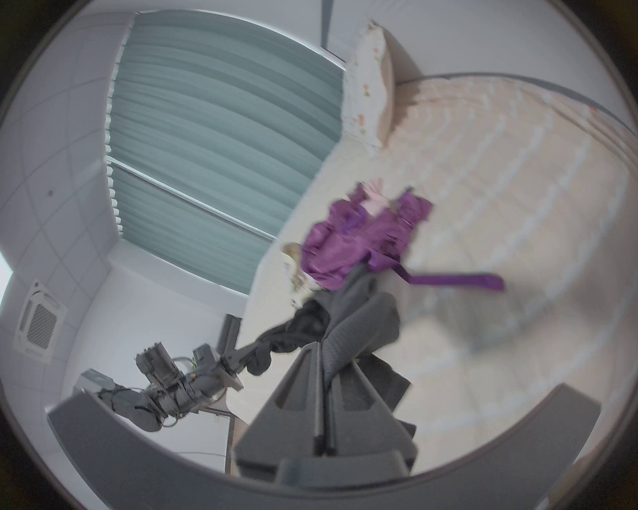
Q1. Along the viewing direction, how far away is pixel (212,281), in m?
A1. 2.75 m

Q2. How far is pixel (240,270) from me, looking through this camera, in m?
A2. 2.56 m

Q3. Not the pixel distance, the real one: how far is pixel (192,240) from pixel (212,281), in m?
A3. 0.94 m

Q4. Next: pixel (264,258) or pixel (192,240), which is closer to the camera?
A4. pixel (264,258)

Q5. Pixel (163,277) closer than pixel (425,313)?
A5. nope

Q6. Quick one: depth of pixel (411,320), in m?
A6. 0.23 m

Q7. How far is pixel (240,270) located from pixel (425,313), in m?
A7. 2.72 m

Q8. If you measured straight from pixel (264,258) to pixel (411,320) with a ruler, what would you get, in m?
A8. 1.72 m

